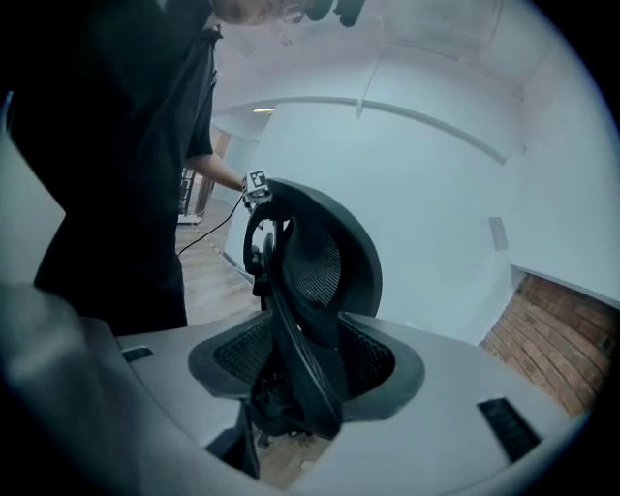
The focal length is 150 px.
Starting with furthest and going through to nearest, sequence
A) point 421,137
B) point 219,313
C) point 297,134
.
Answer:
1. point 297,134
2. point 219,313
3. point 421,137

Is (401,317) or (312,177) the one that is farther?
(312,177)

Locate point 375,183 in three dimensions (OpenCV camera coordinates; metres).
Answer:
(0.515, -0.453, 1.012)

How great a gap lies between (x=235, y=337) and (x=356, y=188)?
1.201 m

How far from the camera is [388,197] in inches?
38.32

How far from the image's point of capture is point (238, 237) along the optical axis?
5.777ft

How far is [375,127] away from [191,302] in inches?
86.27

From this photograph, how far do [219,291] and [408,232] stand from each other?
1779 millimetres

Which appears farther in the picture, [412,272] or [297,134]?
[297,134]

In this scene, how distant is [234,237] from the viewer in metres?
1.802

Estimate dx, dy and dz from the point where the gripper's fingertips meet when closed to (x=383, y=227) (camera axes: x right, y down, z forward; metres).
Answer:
(0.561, -0.169, 0.896)

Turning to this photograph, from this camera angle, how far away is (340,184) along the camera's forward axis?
1.137 meters

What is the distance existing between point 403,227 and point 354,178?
530 millimetres

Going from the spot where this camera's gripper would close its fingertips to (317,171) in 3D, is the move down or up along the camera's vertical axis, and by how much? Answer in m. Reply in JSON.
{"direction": "up", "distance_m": 0.685}

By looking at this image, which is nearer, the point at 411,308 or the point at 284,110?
the point at 411,308

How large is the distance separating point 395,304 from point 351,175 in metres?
1.065

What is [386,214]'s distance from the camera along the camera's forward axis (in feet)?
3.244

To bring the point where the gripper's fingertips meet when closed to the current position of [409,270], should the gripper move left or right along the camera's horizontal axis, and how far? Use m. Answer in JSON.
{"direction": "right", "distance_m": 0.738}

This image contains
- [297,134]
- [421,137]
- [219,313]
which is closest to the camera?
[421,137]

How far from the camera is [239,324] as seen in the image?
6.5 cm

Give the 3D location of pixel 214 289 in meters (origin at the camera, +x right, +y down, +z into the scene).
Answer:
(-0.963, 0.479, 1.330)

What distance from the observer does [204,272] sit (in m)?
1.465

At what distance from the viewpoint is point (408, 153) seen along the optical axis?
881 mm

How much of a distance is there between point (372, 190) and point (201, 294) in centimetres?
177.0

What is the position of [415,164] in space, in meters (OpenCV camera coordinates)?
(0.798, -0.586, 0.866)

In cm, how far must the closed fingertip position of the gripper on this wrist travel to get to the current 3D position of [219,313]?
139.4

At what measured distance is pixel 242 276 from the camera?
1733 millimetres
